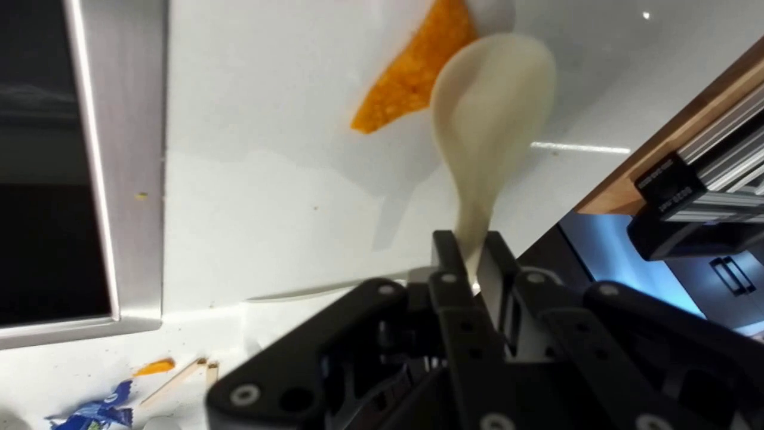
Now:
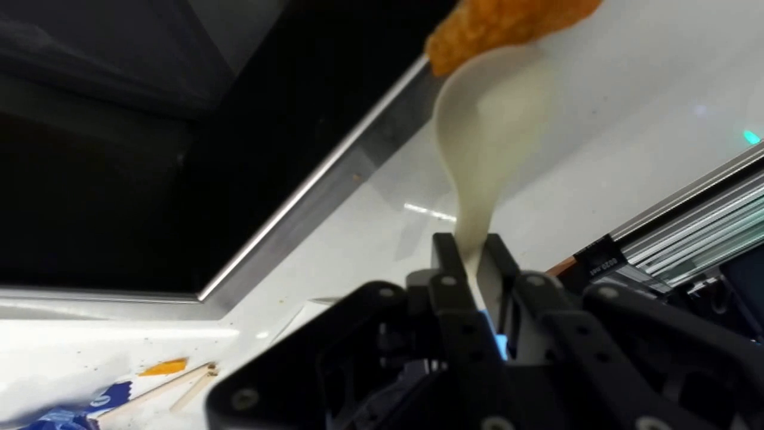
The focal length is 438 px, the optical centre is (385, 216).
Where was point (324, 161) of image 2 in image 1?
[95, 187]
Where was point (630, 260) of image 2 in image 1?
[711, 186]
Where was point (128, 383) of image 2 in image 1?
[129, 382]
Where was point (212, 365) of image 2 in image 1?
[202, 361]
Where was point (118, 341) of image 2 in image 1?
[81, 355]
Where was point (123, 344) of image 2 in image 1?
[90, 356]
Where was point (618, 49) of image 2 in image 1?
out of view
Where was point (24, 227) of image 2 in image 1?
out of view
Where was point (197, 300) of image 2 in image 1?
[113, 318]
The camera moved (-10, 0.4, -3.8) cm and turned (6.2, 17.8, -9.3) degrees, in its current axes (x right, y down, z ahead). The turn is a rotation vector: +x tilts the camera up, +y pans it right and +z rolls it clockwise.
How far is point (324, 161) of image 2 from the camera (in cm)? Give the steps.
In image 1: (95, 187)
Lens distortion: small
Without the rotation = (95, 187) rotated by (-6.2, -17.8, 9.3) degrees = (-148, 158)
Shift in x = -148 - 324 = -472 px
Pixels from centre = -148 - 385 = -533 px
Depth = (focal length * move right - pixels from centre * move ahead) / shift = (438 * (-10) - (-533) * (-3.8)) / (-472) = (-4380 - 2025.4) / (-472) = -6405.4 / (-472) = 13.6 cm
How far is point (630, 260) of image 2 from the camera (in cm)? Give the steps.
In image 1: (711, 186)
Lens distortion: small
Without the rotation = (711, 186) rotated by (-6.2, -17.8, 9.3) degrees = (533, 270)
Shift in x = 533 - 630 = -97 px
Pixels from centre = 533 - 385 = 148 px
Depth = (focal length * move right - pixels from centre * move ahead) / shift = (438 * (-10) - 148 * (-3.8)) / (-97) = (-4380 - (-562.4)) / (-97) = -3817.6 / (-97) = 39.4 cm
